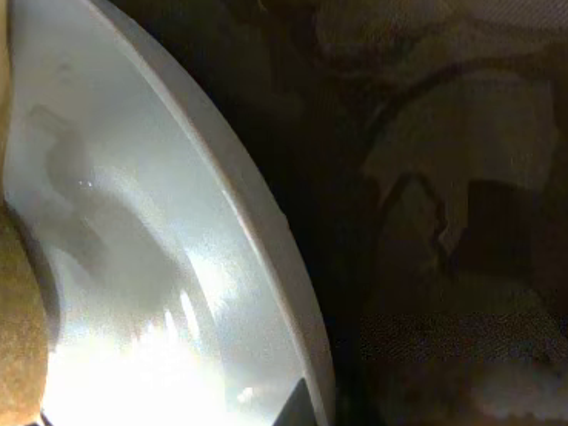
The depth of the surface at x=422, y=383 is 89 mm.
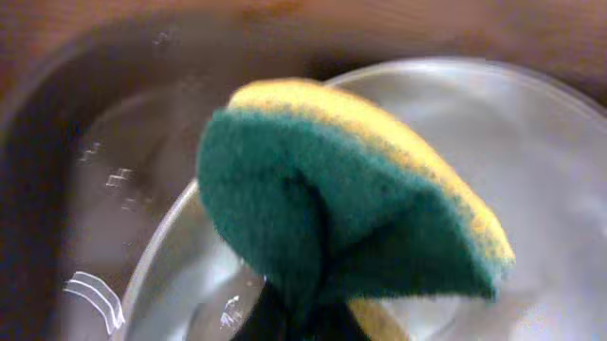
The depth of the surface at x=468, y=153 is 115 mm.
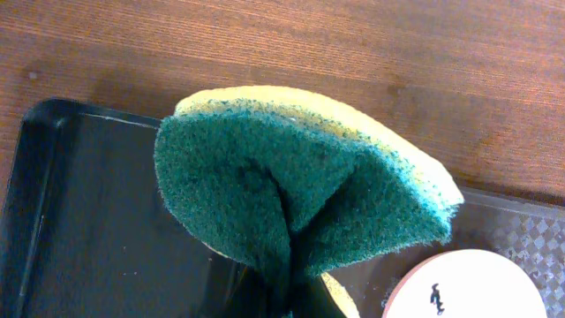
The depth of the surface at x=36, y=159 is 245 mm.
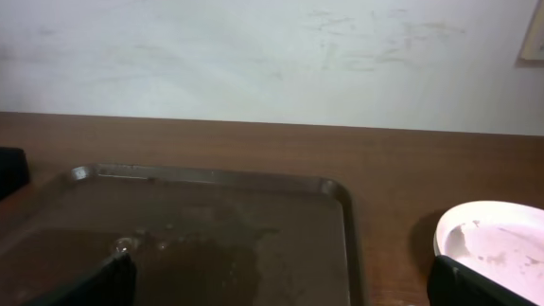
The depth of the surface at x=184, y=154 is 516 mm.
